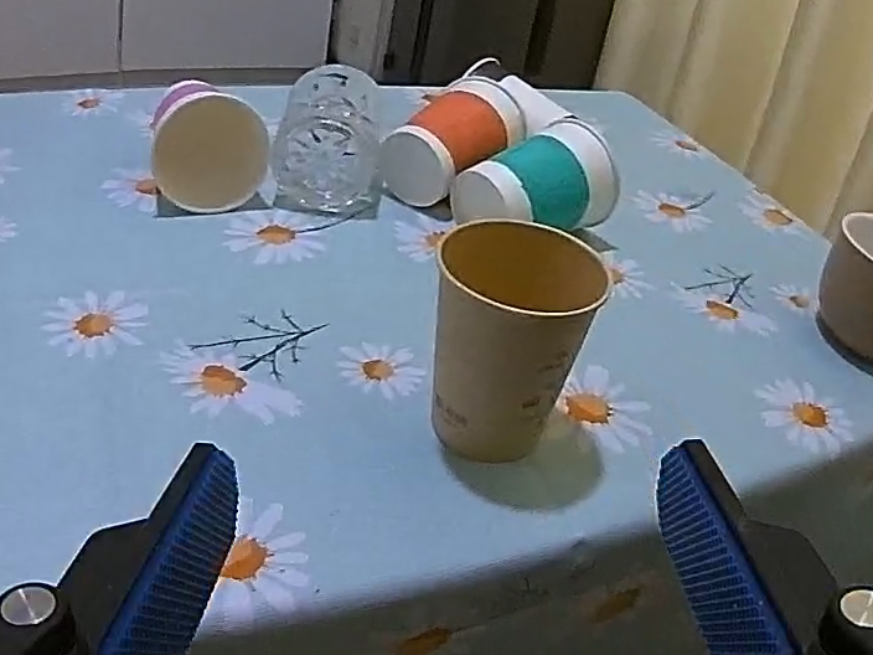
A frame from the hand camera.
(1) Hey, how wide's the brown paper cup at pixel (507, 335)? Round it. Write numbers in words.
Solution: six centimetres
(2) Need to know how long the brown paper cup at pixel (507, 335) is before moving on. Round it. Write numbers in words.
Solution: ten centimetres
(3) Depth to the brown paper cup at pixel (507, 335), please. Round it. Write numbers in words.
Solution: twenty-eight centimetres
